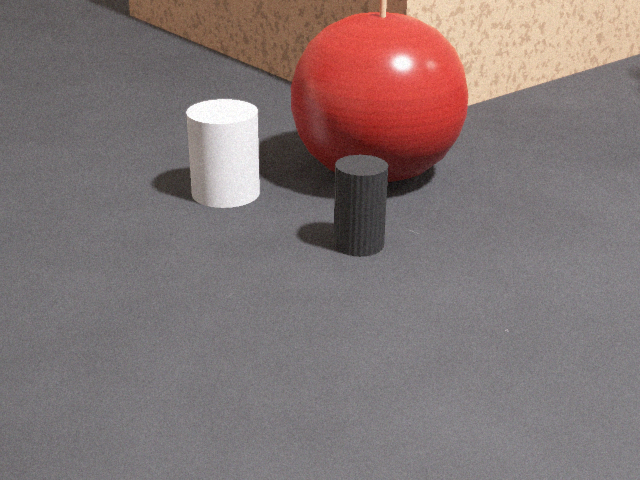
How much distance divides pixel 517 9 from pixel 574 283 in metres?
0.195

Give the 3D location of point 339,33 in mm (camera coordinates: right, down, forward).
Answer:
(7, -77, 324)

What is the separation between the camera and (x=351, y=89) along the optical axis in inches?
12.33

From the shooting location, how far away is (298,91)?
0.331 meters

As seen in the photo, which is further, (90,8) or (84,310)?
(90,8)

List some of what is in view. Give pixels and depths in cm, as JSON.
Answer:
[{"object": "cap", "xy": [360, 205], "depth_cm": 28.9}]

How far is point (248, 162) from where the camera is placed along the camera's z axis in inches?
12.85

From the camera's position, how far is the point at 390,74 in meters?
0.311

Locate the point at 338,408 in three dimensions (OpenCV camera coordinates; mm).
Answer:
(5, 44, 227)

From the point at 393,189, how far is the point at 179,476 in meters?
0.172

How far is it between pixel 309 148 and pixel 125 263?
0.089 meters

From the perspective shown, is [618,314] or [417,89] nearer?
[618,314]

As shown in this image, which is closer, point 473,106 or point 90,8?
point 473,106

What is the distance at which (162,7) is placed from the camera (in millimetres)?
548

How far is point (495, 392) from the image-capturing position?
9.21 inches

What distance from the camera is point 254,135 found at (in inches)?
12.80

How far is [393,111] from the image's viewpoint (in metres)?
0.313

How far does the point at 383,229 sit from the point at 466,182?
2.70 inches
